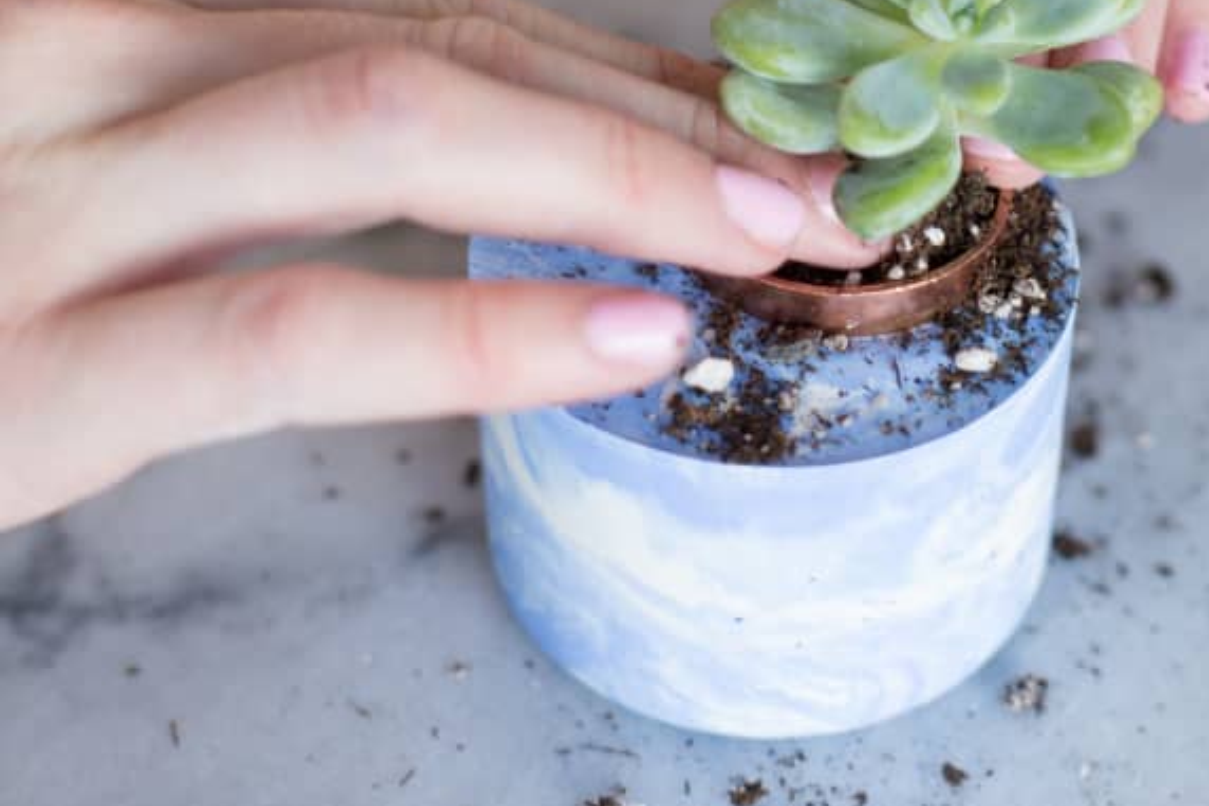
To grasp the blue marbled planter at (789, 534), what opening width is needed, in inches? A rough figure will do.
3 in
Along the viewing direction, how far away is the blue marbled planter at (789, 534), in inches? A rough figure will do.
19 in
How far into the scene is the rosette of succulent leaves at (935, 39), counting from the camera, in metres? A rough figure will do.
0.49 m
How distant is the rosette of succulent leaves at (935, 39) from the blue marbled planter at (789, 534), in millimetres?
75 mm
